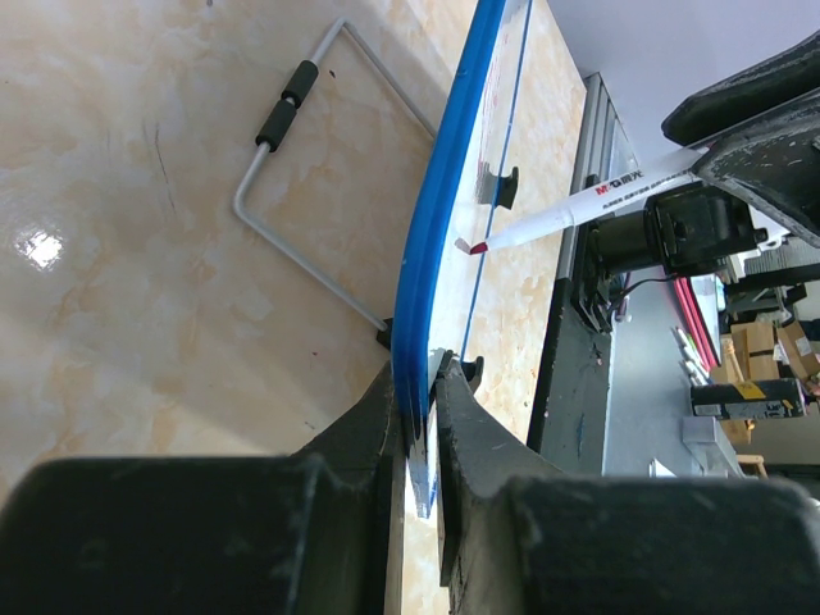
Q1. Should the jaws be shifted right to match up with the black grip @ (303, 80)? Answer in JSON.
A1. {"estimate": false}

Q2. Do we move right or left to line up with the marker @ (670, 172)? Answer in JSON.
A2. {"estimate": "right"}

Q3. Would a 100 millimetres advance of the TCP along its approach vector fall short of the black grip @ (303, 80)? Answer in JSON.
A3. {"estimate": true}

